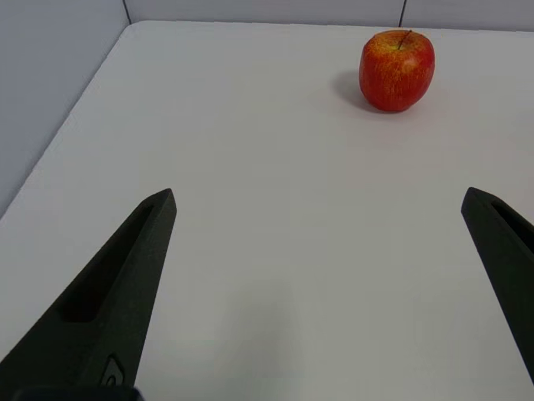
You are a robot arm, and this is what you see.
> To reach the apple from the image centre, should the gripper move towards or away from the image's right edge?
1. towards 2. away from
1
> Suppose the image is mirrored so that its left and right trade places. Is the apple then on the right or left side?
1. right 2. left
2
